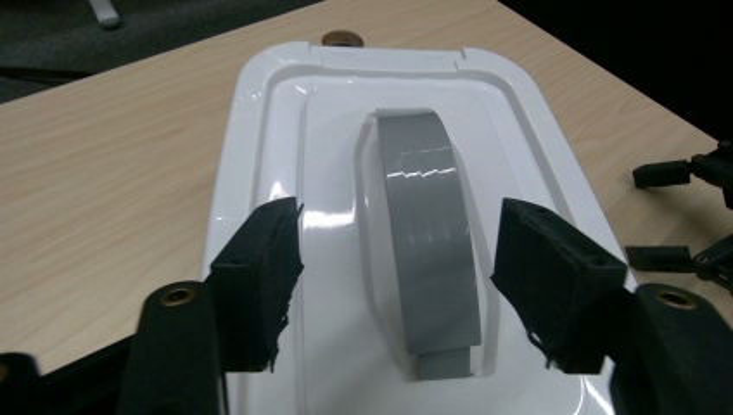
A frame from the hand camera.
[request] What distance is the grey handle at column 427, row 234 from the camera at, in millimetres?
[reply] It's about 119 mm away.
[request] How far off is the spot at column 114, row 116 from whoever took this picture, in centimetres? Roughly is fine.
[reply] Close to 34 cm.
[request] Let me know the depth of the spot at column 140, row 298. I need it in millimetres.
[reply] The spot at column 140, row 298 sits about 258 mm away.
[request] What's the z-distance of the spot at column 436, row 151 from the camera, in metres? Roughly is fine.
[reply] The camera is 0.13 m from the spot at column 436, row 151.
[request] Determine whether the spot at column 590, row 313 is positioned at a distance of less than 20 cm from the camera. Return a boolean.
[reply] true
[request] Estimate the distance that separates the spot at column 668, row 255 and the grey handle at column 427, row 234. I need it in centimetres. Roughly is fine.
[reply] I'd say 27 cm.
